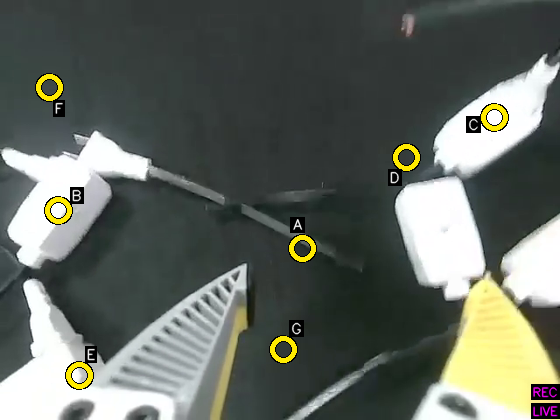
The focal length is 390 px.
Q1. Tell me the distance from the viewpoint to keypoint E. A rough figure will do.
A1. 179 millimetres.

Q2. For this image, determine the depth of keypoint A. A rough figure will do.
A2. Roughly 220 millimetres.

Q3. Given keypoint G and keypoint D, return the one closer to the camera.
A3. Keypoint G sits closer.

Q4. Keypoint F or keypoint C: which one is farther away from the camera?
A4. Keypoint F, by depth.

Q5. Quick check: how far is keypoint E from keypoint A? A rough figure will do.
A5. approx 123 millimetres

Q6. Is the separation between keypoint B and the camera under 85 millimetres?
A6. no

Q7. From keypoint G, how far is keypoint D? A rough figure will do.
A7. About 131 millimetres, straight-line.

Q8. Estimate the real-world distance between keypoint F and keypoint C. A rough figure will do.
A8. My estimate is 281 millimetres.

